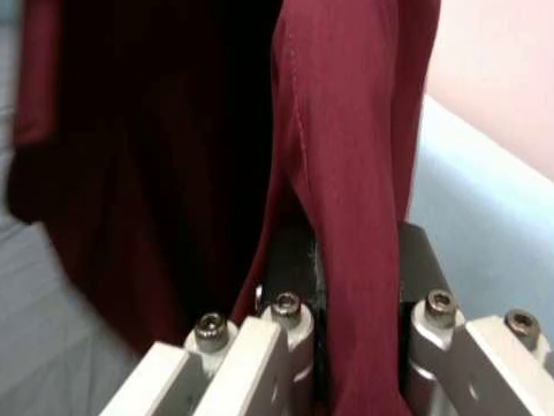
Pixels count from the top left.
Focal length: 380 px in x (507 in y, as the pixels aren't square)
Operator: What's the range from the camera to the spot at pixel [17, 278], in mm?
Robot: 681
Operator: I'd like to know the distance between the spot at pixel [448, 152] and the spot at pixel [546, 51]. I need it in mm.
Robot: 168
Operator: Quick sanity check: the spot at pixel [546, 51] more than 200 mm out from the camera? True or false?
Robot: True
